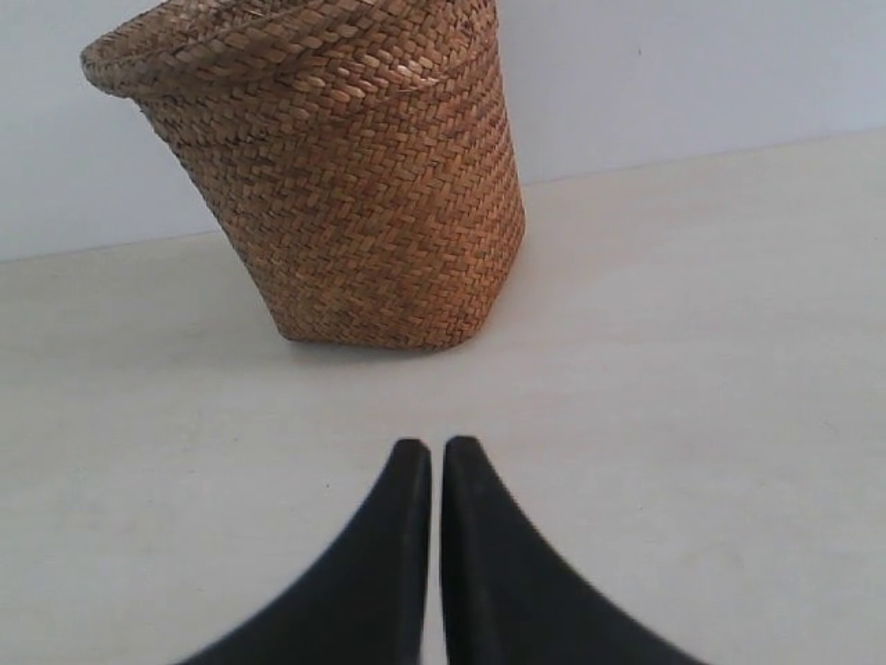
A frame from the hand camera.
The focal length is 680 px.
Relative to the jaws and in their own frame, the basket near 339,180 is 5.2 cm left, 0.4 cm up and 27.5 cm forward.
